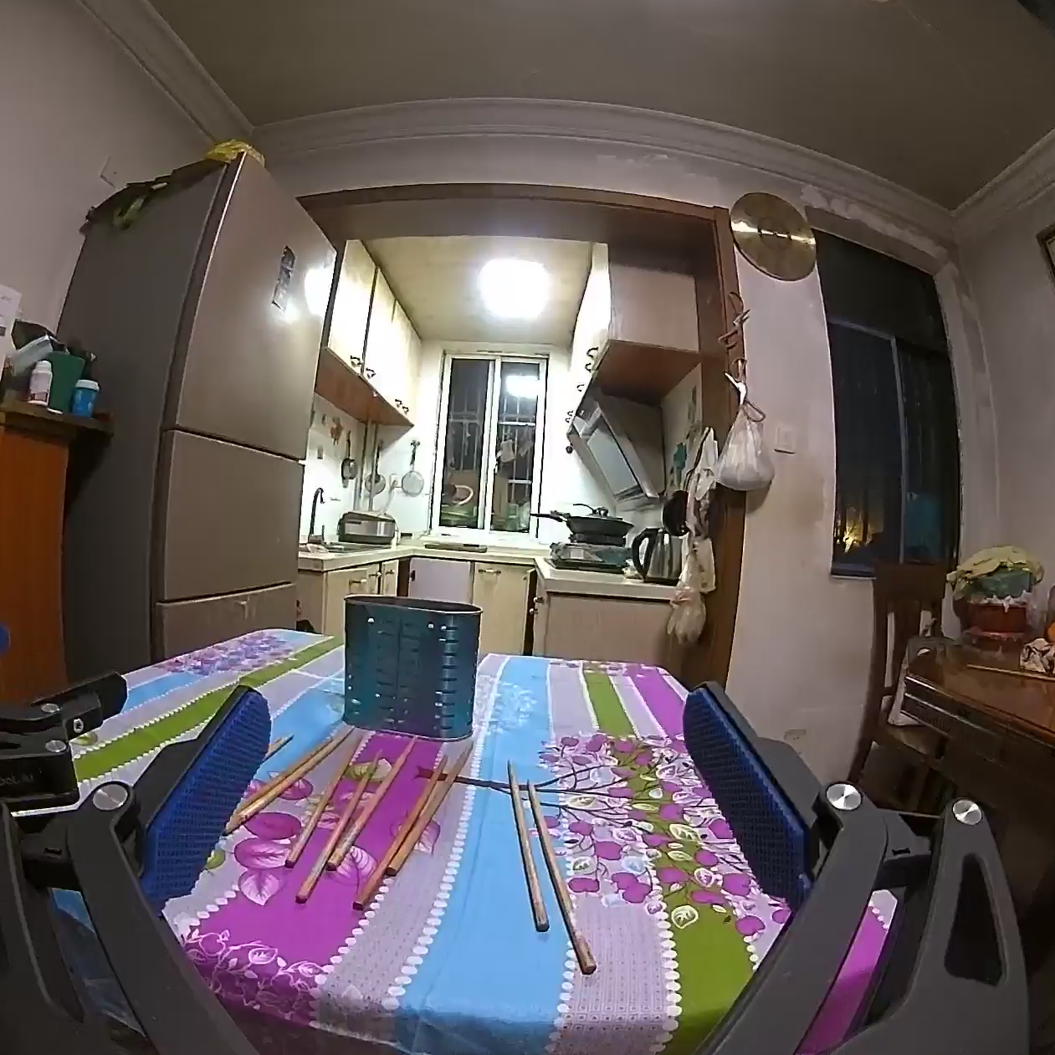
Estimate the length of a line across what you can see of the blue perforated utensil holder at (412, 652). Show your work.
Physical size ≈ 14.0 cm
Edges: (345, 663), (475, 672)
Size in pixels = √((475 - 345)² + (672 - 663)²) = 130 px
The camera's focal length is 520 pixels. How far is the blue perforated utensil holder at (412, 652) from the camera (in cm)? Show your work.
Depth = focal length × physical size / size in pixels = 520 × 14.0 / 130 = 56.0 cm
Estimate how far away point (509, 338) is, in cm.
355.2
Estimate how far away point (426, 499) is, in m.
3.713
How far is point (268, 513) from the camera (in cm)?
125.8
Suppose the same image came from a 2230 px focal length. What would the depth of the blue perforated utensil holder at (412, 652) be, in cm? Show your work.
Depth = focal length × physical size / size in pixels = 2230 × 14.0 / 130 = 240.2 cm
